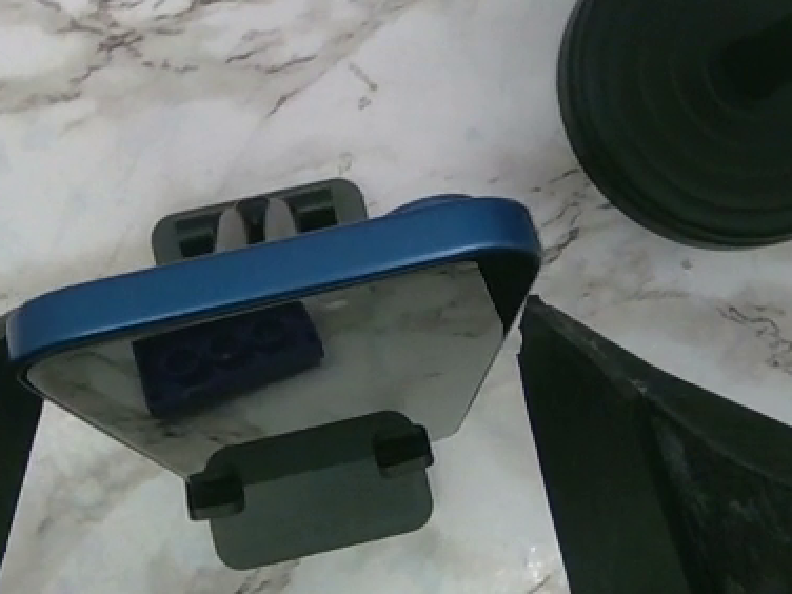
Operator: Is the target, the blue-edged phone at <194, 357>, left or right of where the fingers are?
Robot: Left
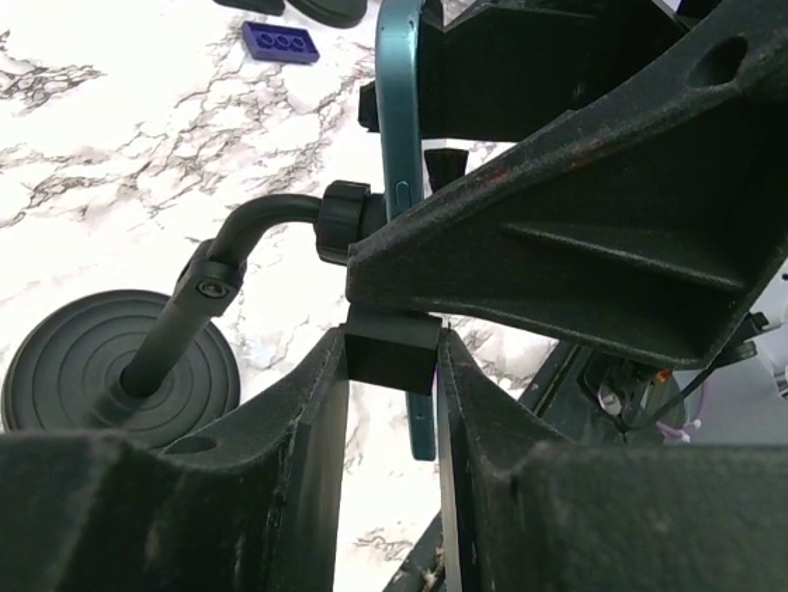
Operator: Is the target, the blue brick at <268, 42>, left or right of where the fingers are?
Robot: Left
